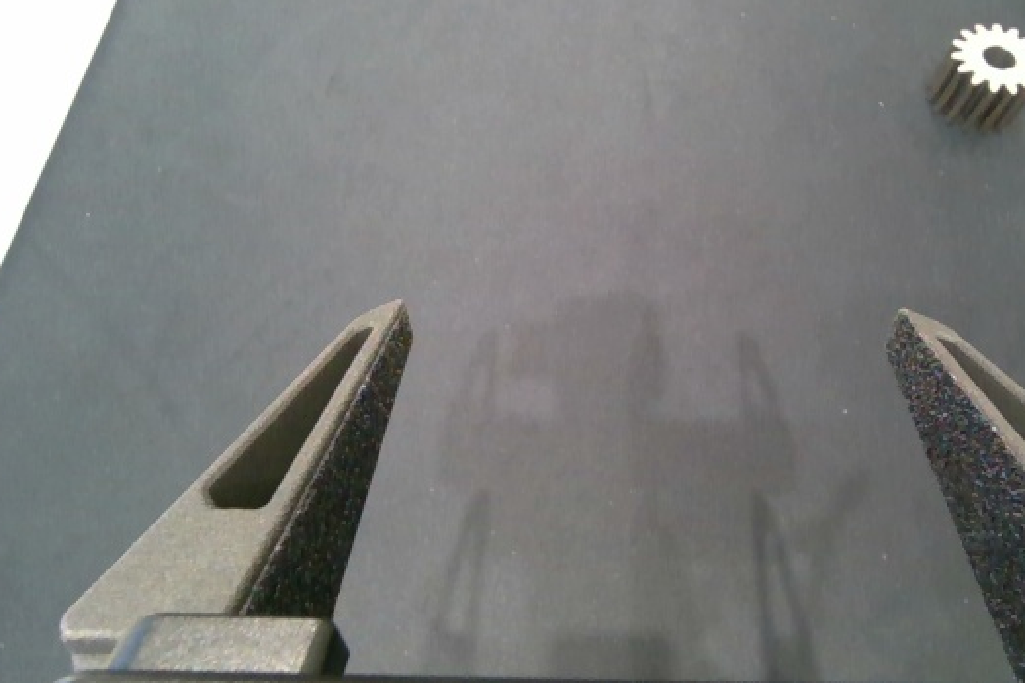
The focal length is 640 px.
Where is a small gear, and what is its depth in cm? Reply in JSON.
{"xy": [990, 77], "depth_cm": 28.3}
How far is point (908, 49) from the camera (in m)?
0.33
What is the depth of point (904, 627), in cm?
21.5
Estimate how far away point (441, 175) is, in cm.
29.2
